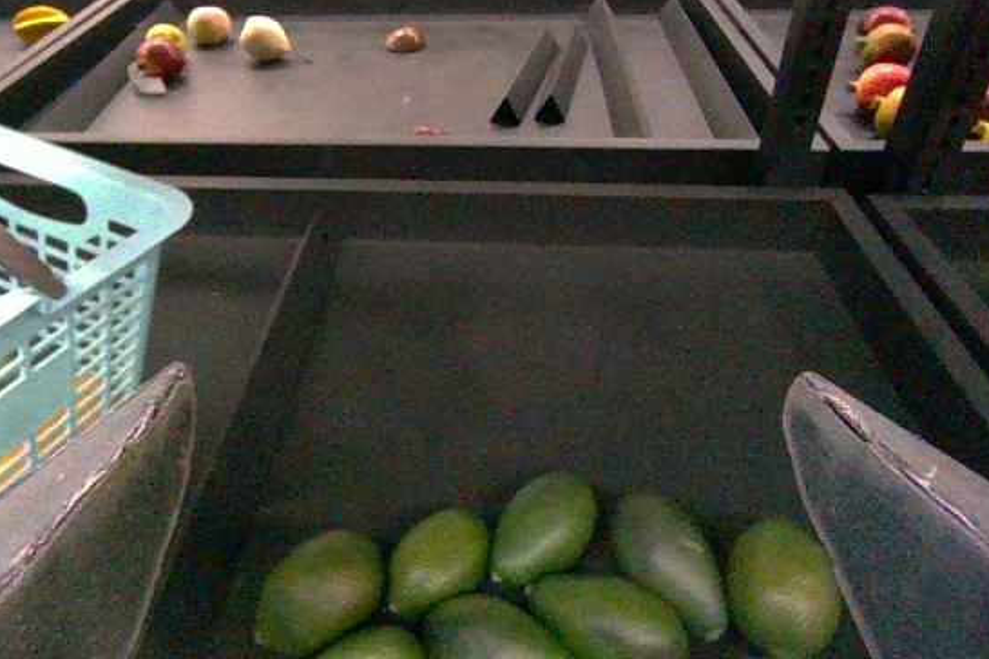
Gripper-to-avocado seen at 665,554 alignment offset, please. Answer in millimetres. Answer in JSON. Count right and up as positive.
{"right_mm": 145, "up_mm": -346}
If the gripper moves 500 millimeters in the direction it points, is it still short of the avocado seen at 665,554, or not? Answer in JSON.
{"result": false}
